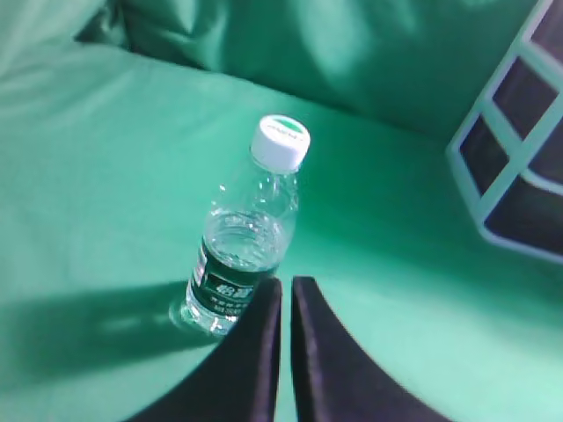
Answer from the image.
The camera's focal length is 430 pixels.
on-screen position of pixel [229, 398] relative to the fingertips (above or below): below
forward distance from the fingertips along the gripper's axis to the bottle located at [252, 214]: 15 centimetres
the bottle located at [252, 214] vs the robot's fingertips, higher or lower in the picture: higher
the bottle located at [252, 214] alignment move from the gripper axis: 2 centimetres to the left, 4 centimetres down
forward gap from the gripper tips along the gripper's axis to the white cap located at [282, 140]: 13 centimetres
